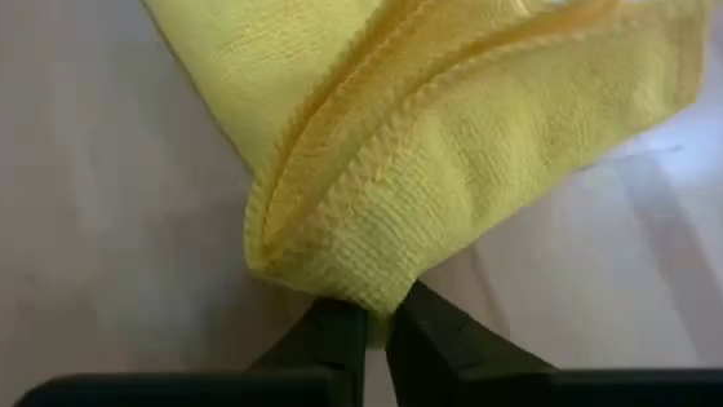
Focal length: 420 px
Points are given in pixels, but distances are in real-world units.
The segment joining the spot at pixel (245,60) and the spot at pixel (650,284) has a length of 0.133 metres.
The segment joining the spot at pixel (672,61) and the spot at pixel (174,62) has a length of 0.133 metres.
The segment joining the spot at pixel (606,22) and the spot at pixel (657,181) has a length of 0.060 metres.
